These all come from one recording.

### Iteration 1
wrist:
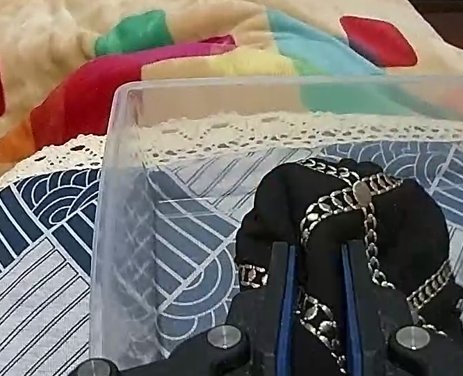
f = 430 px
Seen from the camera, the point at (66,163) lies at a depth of 25.1 cm.

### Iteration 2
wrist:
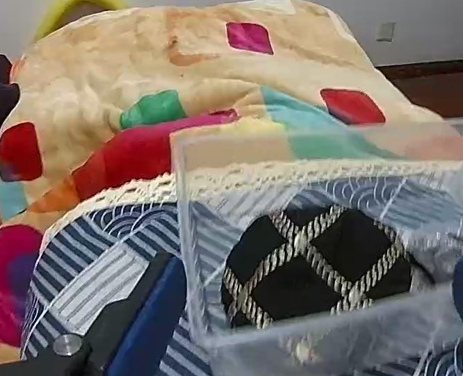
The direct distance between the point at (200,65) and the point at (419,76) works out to 163.5 cm.
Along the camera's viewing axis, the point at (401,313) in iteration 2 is 18.3 cm out.
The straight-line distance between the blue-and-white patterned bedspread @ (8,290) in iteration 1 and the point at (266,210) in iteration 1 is 14.5 cm.
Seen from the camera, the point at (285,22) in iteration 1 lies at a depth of 42.3 cm.
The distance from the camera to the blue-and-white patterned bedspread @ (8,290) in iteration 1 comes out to 18.8 cm.
